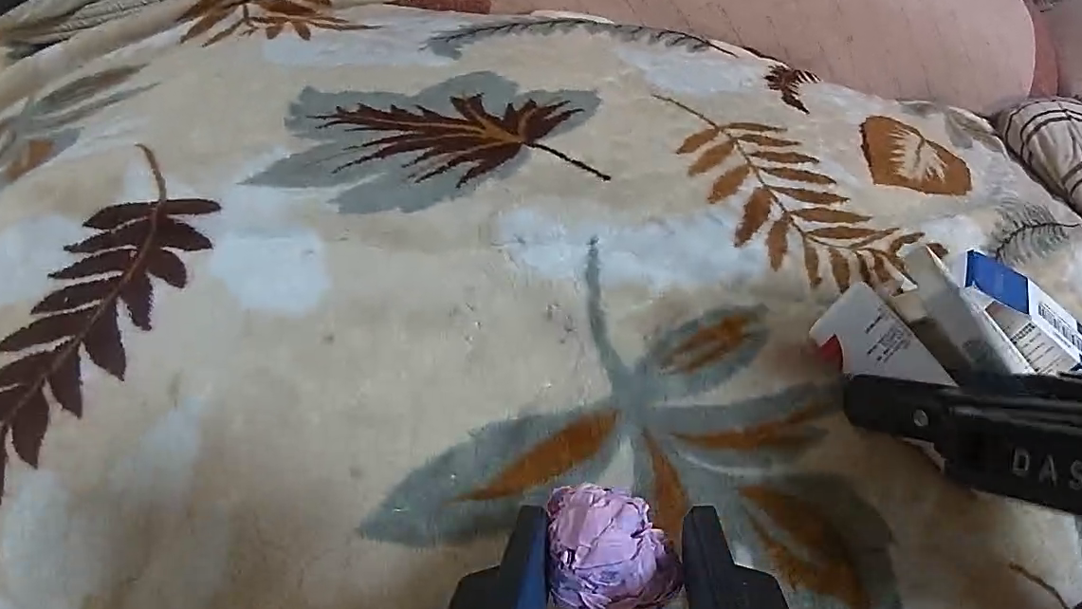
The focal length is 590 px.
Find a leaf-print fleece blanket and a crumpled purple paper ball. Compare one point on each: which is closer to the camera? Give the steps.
Leaf-print fleece blanket: at (263, 331), depth ≈ 15.1 cm
Crumpled purple paper ball: at (614, 556), depth ≈ 10.6 cm
Compare the depths: 10.6 < 15.1
Closer to the camera: crumpled purple paper ball
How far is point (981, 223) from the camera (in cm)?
33.5
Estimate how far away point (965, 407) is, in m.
0.133
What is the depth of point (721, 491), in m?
0.164
